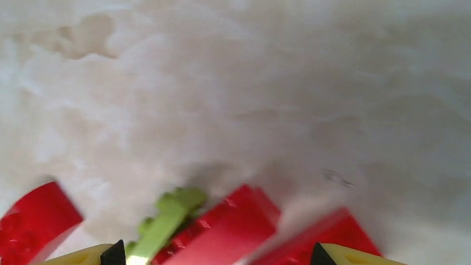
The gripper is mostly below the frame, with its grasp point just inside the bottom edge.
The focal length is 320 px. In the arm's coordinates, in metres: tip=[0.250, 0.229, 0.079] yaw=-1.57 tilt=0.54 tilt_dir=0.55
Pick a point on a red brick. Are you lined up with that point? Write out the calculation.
Red brick: at (215, 242)
Spot straight below the gripper: (244, 226)
Error right in the image ~ -0.013 m
Error up in the image ~ -0.008 m
Image right, in the arm's axes = (cos(yaw), sin(yaw)) = (cos(-1.57), sin(-1.57)) = (0.001, -1.000)
Image up, in the arm's axes = (-sin(yaw), cos(yaw)) = (1.000, 0.001)
Move = error right * image right + error up * image up = -0.013 * (0.001, -1.000) + (-0.008) * (1.000, 0.001) = (-0.008, 0.013) m
Target = tip + move = (0.250, 0.229) + (-0.008, 0.013) = (0.242, 0.242) m
Distance to move = sqrt((-0.008)**2 + 0.013**2) = 0.015 m
Lined up (within 0.02 m)? 0.015 < 0.02, so yes
